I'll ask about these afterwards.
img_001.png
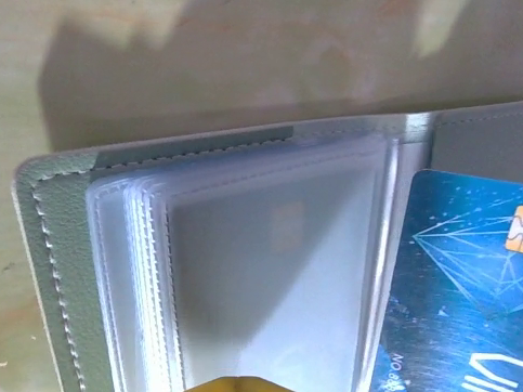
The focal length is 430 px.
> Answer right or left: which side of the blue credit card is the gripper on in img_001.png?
Left.
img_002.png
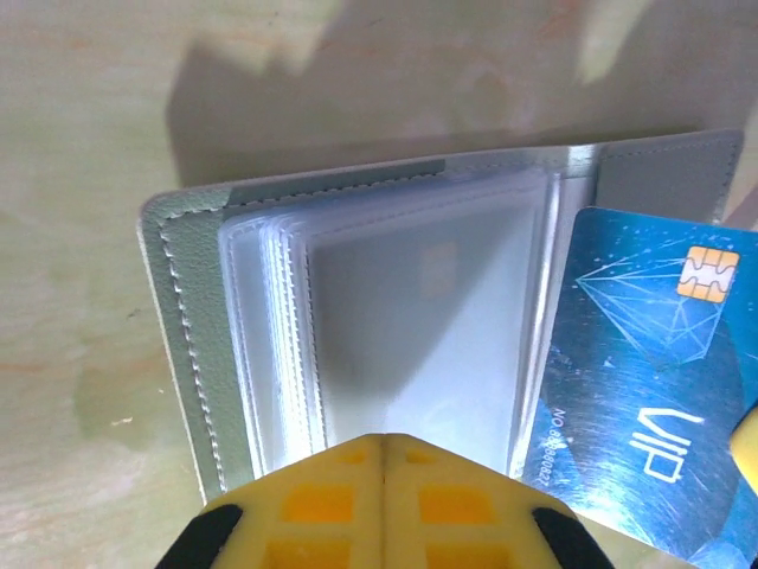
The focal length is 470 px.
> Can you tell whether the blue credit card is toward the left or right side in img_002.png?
Right.
